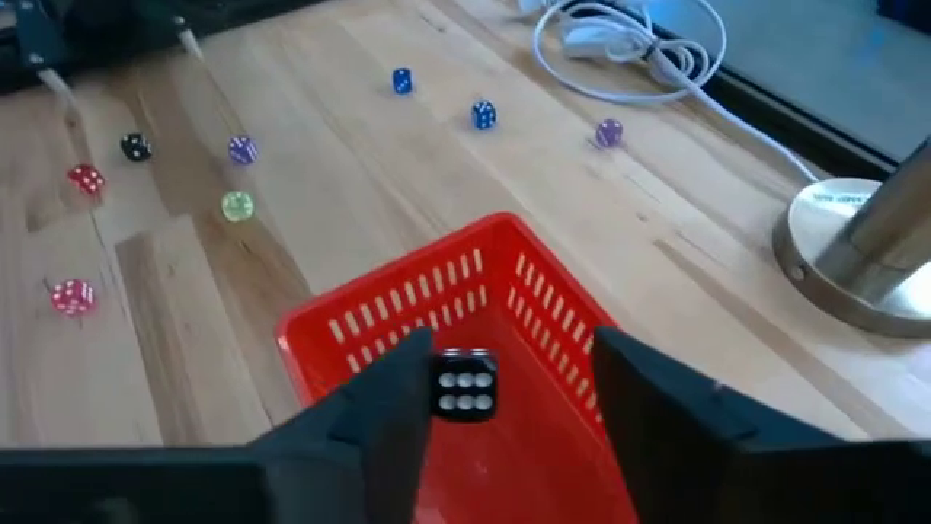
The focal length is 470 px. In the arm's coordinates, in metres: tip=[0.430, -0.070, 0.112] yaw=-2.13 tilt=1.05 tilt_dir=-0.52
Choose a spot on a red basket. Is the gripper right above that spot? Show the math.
Red basket: at (521, 467)
Going straight down, the gripper lands at: (519, 478)
Gap right in the picture ≈ 0.001 m
Gap up in the picture ≈ 0.004 m
Picture right, in the arm's axes = (cos(yaw), sin(yaw)) = (cos(-2.13), sin(-2.13)) = (-0.531, -0.848)
Picture up, in the arm's axes = (-sin(yaw), cos(yaw)) = (0.848, -0.531)
Move = gap right × picture right + gap up × picture up = 0.001 × (-0.531, -0.848) + 0.004 × (0.848, -0.531) = (0.003, -0.003) m
Goal = tip + move = (0.430, -0.070) + (0.003, -0.003) = (0.433, -0.073) m
Length of the move = √(0.003² + (-0.003)²) = 0.004 m
Lined up (within 0.02 m)? 0.004 < 0.02, so yes
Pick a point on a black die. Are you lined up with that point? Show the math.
Black die: at (463, 373)
Going straight down, the gripper lands at: (519, 478)
Gap right in the picture ≈ -0.013 m
Gap up in the picture ≈ -0.012 m (as if seen from straight overhead; perspective puts the point's pixel above the landing spot)
Picture right, in the arm's axes = (cos(yaw), sin(yaw)) = (cos(-2.13), sin(-2.13)) = (-0.531, -0.848)
Picture up, in the arm's axes = (-sin(yaw), cos(yaw)) = (0.848, -0.531)
Move = gap right × picture right + gap up × picture up = -0.013 × (-0.531, -0.848) + (-0.012) × (0.848, -0.531) = (-0.003, 0.017) m
Goal = tip + move = (0.430, -0.070) + (-0.003, 0.017) = (0.427, -0.053) m
Length of the move = √((-0.003)² + 0.017²) = 0.017 m
Lined up (within 0.02 m)? 0.017 < 0.02, so yes
